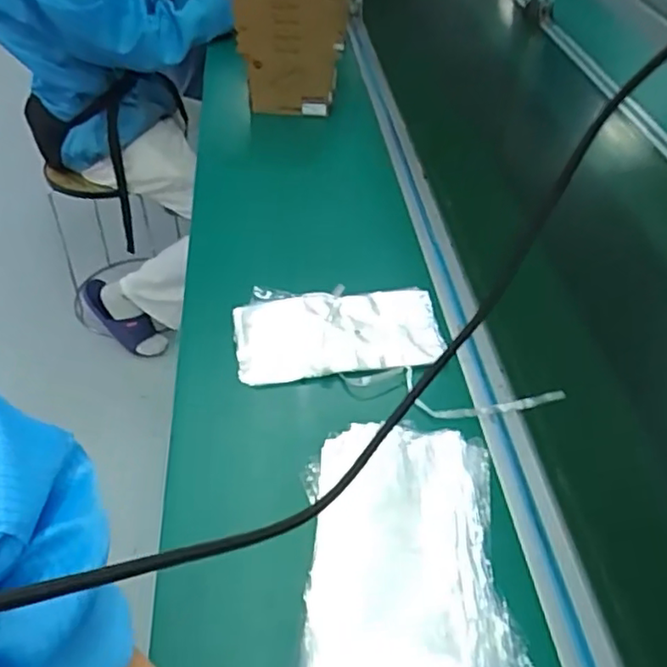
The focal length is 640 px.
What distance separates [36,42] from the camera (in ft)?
4.094

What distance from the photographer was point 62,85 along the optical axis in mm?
1311

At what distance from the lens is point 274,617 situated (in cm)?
48.1

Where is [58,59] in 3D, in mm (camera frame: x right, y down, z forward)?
(-552, -548, 1283)

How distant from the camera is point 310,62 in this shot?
105.1 cm

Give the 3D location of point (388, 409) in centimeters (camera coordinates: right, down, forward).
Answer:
(5.5, 7.6, 63.9)

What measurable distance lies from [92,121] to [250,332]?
0.907 meters

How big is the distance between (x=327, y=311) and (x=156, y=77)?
1086 millimetres

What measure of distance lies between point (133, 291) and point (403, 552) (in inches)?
52.02

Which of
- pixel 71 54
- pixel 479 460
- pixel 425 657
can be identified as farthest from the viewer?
pixel 71 54

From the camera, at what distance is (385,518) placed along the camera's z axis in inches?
21.26

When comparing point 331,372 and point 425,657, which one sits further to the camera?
point 331,372

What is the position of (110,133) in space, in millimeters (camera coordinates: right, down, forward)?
(-481, -432, 1385)

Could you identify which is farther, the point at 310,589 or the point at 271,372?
the point at 271,372

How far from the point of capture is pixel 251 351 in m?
0.684

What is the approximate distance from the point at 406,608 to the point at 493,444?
0.196 m

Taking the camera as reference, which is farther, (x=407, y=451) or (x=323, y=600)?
(x=407, y=451)

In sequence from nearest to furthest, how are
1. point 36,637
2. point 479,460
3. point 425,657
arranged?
point 36,637
point 425,657
point 479,460

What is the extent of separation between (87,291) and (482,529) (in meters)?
1.519

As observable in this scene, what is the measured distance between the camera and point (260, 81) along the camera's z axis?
108.2 cm

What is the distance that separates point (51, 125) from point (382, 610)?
1.338 m

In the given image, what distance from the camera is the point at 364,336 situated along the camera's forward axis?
27.90 inches

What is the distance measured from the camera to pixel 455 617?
0.478m
